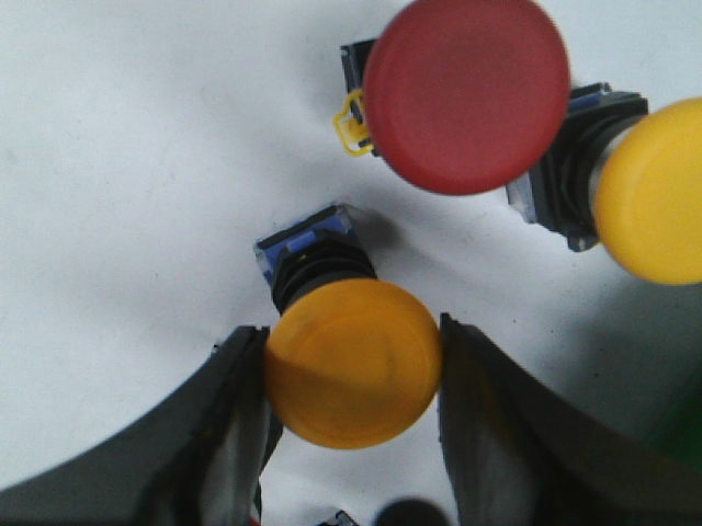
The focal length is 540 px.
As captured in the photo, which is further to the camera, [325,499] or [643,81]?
[325,499]

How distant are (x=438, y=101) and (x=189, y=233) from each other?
4.31 inches

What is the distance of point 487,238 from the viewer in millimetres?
187

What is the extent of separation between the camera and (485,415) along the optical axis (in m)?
0.094

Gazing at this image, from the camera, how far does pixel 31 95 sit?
163 mm

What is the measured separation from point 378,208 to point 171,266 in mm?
73

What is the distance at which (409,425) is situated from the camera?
0.380ft

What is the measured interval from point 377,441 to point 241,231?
0.090 metres

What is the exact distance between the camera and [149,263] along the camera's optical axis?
0.593 ft

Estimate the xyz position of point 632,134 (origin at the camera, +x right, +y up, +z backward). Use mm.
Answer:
(55, 20, -106)

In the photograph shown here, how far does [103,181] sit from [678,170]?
157 mm

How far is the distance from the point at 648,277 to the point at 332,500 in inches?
6.12

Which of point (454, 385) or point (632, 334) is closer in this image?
point (454, 385)

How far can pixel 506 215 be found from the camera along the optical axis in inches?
7.29

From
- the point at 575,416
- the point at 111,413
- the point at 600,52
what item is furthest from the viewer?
the point at 111,413

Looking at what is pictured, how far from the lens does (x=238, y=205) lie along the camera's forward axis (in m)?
0.177

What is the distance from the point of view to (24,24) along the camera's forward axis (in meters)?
0.157

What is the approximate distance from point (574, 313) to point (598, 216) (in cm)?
9.8

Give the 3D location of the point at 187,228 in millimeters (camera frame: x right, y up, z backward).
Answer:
(-55, 3, -178)

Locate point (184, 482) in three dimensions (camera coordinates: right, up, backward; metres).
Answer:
(-0.021, -0.030, -0.068)

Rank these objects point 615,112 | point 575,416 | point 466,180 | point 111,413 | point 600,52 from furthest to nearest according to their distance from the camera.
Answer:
1. point 111,413
2. point 600,52
3. point 615,112
4. point 466,180
5. point 575,416

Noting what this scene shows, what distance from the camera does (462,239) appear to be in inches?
7.35

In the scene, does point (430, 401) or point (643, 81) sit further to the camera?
point (643, 81)
